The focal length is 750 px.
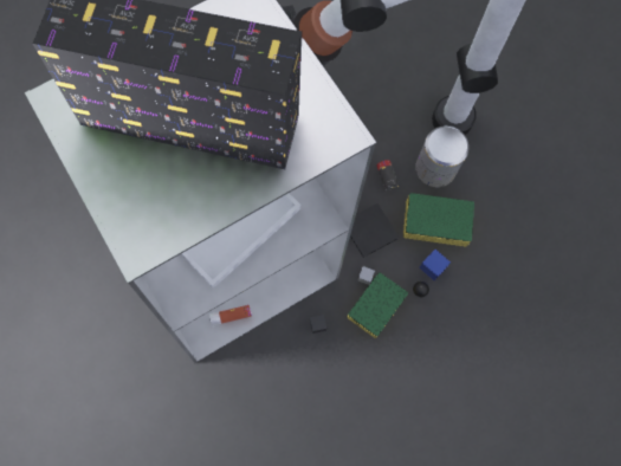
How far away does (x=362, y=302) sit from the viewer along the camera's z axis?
50.85 inches

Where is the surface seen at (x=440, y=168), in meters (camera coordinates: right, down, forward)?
(0.222, -0.111, 1.301)

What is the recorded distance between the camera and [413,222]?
4.355 feet

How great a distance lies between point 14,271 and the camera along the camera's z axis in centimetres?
131.3

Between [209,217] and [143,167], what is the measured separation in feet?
0.29

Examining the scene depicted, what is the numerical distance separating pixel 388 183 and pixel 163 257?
699 mm

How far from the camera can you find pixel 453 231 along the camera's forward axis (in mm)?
1325

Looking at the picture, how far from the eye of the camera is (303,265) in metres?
1.33

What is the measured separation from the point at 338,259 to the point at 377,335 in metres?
0.16

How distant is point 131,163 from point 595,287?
2.973 ft

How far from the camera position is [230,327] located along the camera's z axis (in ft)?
4.24

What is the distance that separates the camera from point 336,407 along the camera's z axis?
4.145 ft

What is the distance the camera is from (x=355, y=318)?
128.3 centimetres

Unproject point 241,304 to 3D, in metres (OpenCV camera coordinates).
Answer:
(-0.119, 0.124, 1.304)

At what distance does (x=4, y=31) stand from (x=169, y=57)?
1.01 m

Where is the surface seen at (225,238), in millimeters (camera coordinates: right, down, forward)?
(-118, 7, 1036)

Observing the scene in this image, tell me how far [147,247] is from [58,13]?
236 millimetres

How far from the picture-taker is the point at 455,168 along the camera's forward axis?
130.9 centimetres
